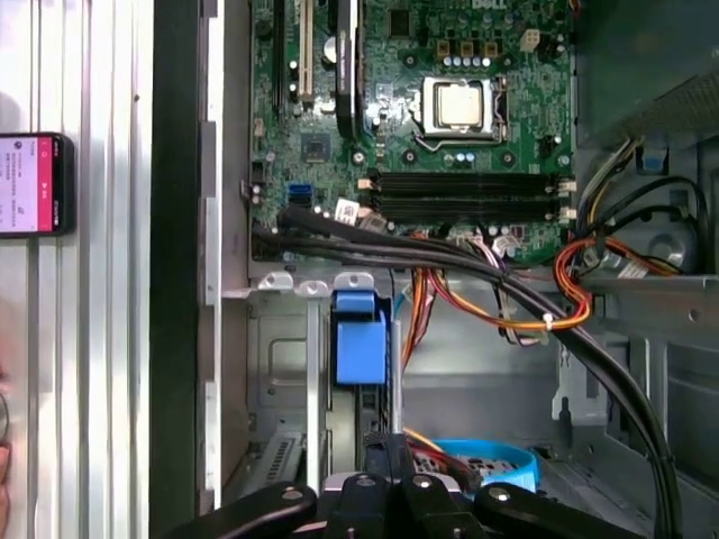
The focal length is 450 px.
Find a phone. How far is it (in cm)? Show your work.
Pixel: (36, 160)
Edge pixels: (36, 133), (38, 235)
Size in the image = sqrt((38 - 36)^2 + (235 - 133)^2) = 102 px
Physical size: about 7.8 cm
Distance = focal length * physical size / size in the image = 450 * 7.8 / 102 = 34.4 cm
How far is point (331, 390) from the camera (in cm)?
19.6
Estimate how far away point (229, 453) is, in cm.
27.2
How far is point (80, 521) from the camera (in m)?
0.34
